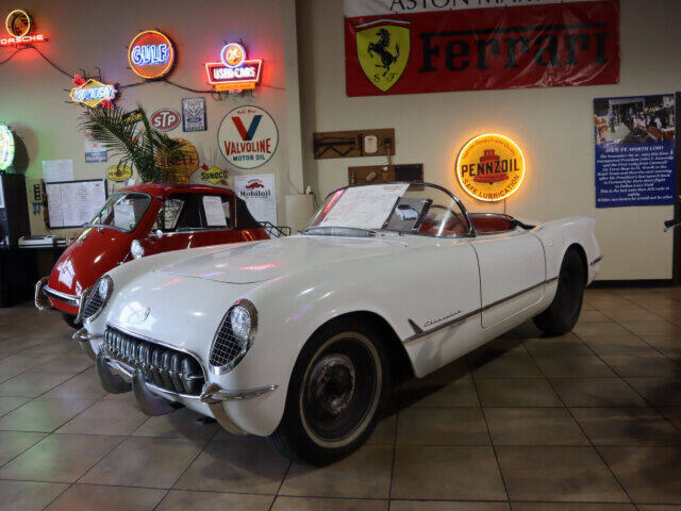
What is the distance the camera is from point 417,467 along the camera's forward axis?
199cm

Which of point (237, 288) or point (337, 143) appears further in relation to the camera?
point (337, 143)

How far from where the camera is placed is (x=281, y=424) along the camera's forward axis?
1810 millimetres

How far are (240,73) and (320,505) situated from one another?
576cm

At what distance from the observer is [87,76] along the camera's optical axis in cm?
672

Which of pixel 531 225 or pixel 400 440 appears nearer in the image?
pixel 400 440

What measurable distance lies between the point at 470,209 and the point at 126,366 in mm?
4898

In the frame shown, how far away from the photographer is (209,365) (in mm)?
1688

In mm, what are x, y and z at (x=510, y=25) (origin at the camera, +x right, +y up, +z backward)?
(2084, 2825, -5727)

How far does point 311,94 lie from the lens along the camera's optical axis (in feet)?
20.2

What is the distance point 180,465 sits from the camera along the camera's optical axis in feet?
6.84

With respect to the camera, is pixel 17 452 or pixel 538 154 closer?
pixel 17 452

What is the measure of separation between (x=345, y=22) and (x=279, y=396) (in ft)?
18.1

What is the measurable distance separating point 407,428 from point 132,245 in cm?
273

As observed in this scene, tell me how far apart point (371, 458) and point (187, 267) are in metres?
1.24

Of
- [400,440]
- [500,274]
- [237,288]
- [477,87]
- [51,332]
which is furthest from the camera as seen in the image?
[477,87]

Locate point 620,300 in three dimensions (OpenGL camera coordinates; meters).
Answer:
(3.10, -0.49, -5.15)

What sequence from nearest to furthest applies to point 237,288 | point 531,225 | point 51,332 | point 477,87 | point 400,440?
point 237,288, point 400,440, point 531,225, point 51,332, point 477,87

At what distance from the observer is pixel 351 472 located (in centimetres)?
196

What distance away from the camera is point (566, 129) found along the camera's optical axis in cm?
579

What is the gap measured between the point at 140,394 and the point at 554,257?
9.16ft

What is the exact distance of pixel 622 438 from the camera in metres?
2.15

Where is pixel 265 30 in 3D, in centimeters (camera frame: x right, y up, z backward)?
(-100, 301, -625)
